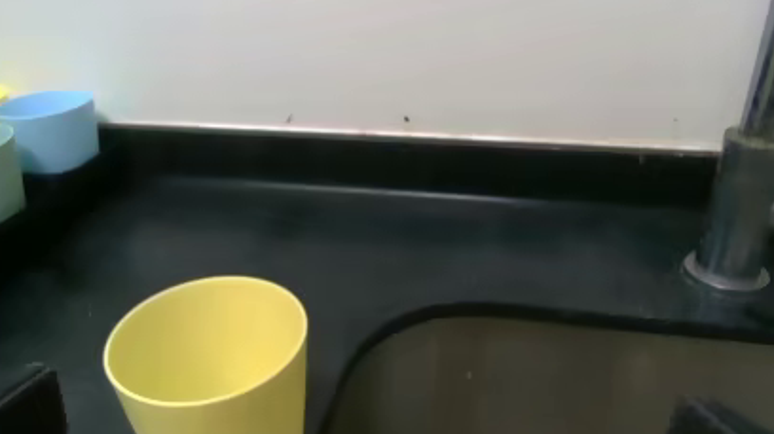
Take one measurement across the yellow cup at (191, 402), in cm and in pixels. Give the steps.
True size ≈ 6.6 cm
Endpoints: (122, 402), (302, 402)
Size in the image = 302 - 122 = 180 px
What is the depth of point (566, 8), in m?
0.445
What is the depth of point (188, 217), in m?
0.488
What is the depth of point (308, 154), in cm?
52.1
